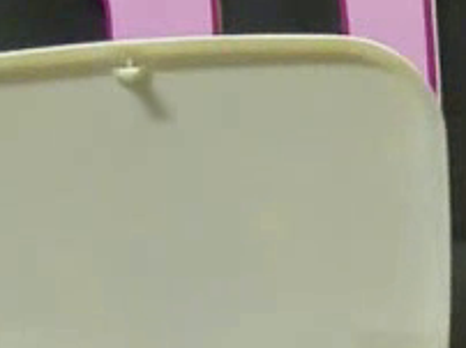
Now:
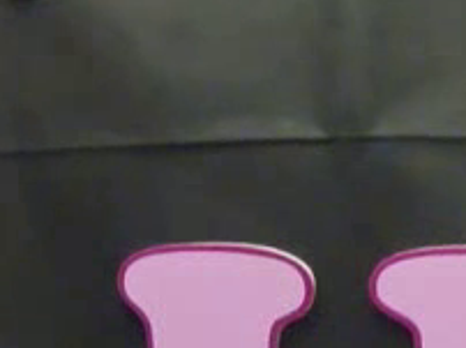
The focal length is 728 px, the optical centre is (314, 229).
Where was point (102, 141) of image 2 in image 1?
out of view
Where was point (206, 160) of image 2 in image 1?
out of view
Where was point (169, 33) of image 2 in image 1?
out of view
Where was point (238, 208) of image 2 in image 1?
out of view
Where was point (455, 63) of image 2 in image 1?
out of view
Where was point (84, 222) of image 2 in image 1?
out of view
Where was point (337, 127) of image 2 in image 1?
out of view
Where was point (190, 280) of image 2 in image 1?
out of view
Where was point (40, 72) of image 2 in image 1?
out of view
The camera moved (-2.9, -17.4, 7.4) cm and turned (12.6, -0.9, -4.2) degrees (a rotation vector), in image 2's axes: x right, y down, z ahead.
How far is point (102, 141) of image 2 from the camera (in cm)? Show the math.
In image 1: out of view, so can't triangulate
Estimated depth ≈ 54.0 cm
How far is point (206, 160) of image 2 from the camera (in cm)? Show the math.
In image 1: out of view, so can't triangulate
Estimated depth ≈ 51.9 cm
